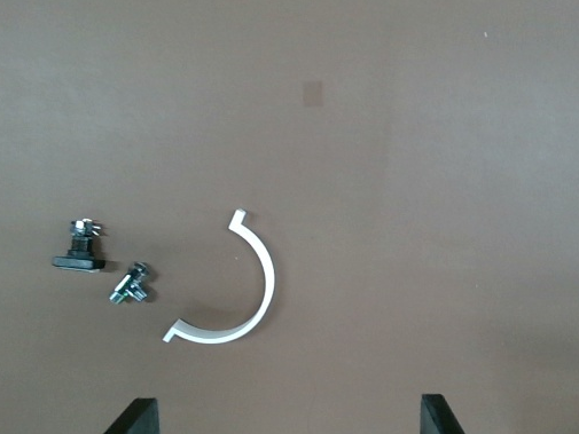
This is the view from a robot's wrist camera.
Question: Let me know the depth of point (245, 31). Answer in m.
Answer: 0.542 m

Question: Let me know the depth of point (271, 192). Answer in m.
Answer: 0.558 m

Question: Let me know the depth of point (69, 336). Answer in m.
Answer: 0.601 m

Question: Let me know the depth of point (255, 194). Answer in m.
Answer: 0.560 m

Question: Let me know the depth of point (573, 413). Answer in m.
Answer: 0.546 m

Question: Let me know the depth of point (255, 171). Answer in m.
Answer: 0.557 m

